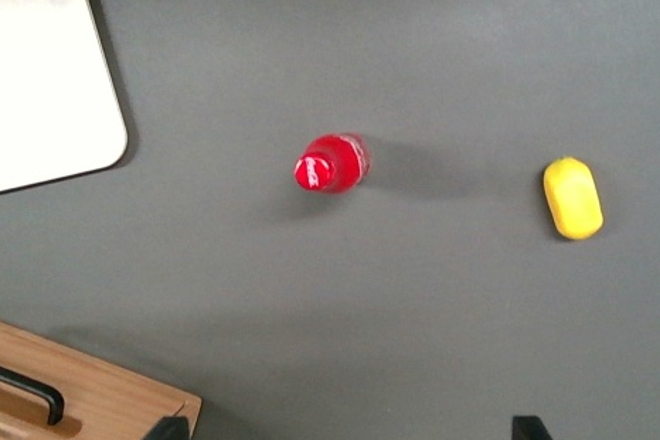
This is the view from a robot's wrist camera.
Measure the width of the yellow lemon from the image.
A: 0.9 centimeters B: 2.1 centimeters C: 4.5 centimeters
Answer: C
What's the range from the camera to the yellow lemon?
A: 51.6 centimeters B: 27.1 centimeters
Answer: A
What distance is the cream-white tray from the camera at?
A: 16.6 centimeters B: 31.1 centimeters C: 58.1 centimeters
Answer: C
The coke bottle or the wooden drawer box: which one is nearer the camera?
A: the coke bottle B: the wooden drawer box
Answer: A
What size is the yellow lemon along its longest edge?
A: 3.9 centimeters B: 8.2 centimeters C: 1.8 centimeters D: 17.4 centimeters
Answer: B
